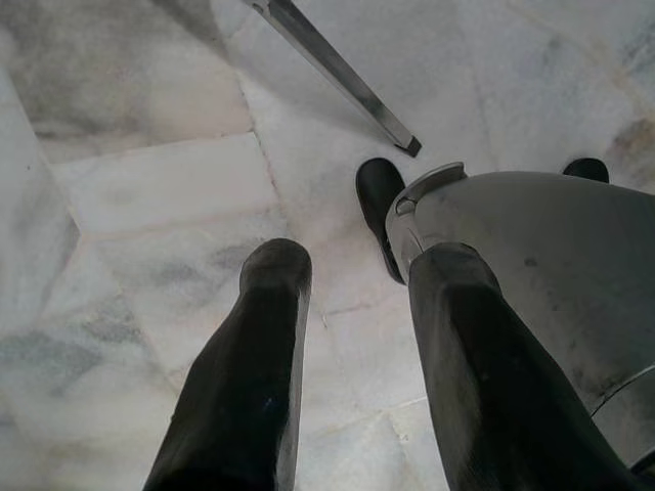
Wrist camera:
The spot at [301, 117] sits 54 cm from the camera.
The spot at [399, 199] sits 34 cm from the camera.
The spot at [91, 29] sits 52 cm from the camera.
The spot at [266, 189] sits 56 cm from the camera.
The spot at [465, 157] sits 56 cm from the camera.
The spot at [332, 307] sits 60 cm from the camera.
